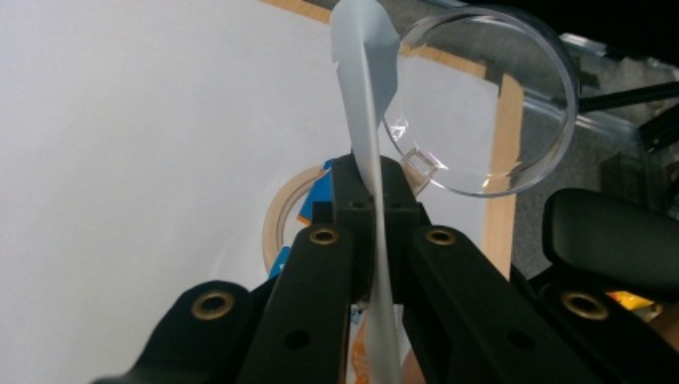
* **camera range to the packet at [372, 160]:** 10 cm
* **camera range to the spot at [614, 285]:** 33 cm
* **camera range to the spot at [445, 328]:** 6 cm
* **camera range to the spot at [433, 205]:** 29 cm
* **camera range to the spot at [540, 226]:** 105 cm
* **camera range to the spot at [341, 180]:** 10 cm
